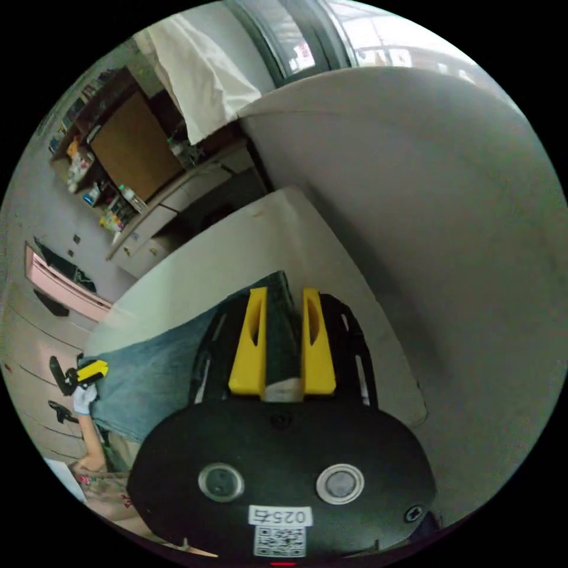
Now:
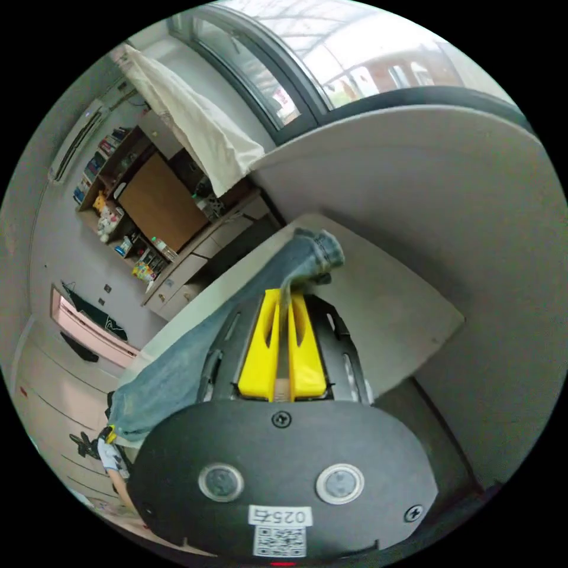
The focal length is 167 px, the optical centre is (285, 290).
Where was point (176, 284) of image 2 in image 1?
[141, 237]
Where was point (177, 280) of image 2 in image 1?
[144, 233]
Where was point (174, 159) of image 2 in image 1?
[155, 99]
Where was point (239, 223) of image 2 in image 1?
[216, 175]
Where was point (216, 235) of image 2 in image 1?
[189, 186]
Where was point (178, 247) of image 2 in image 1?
[147, 196]
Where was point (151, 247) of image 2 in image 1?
[119, 195]
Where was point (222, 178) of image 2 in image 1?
[202, 123]
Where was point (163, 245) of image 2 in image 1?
[131, 193]
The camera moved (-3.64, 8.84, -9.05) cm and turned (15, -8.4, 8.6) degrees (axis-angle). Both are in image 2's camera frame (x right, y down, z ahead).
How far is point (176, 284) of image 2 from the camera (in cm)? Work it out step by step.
In image 1: (141, 237)
Lens distortion: too large to triangulate
Estimated depth ≈ 126.8 cm
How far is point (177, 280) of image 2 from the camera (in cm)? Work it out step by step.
In image 1: (144, 233)
Lens distortion: too large to triangulate
Estimated depth ≈ 125.2 cm
